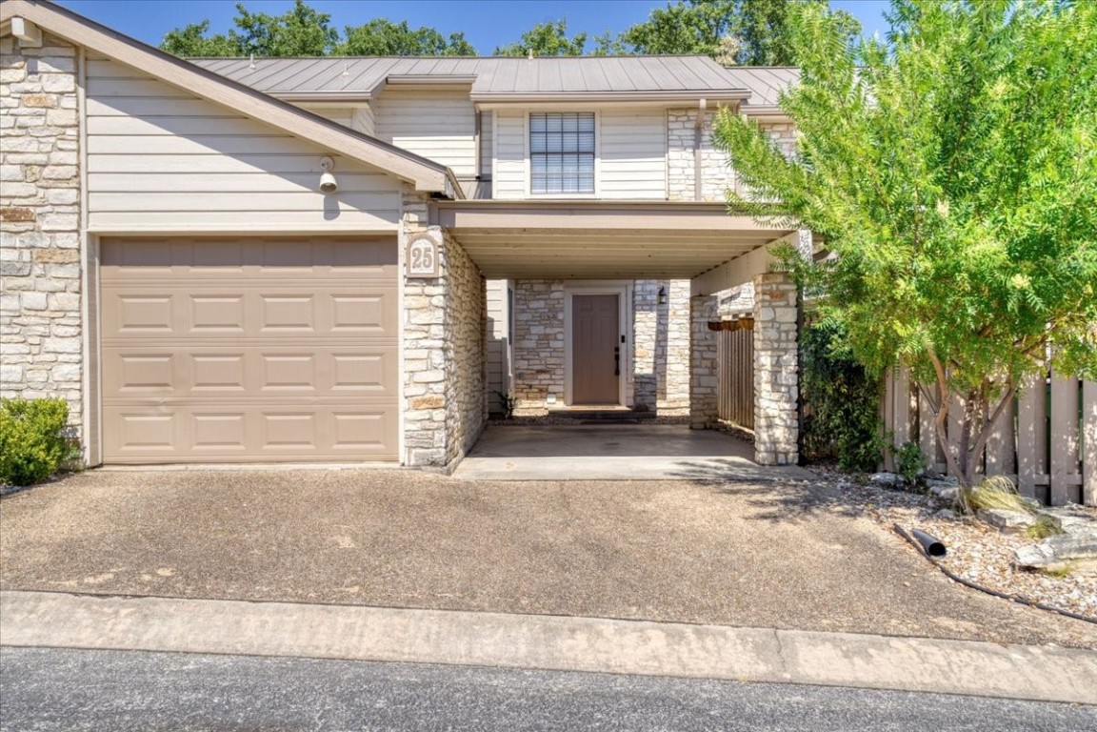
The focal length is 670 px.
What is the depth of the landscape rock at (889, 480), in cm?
629.7
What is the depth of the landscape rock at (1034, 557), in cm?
435.2
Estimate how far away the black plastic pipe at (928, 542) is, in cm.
457.4
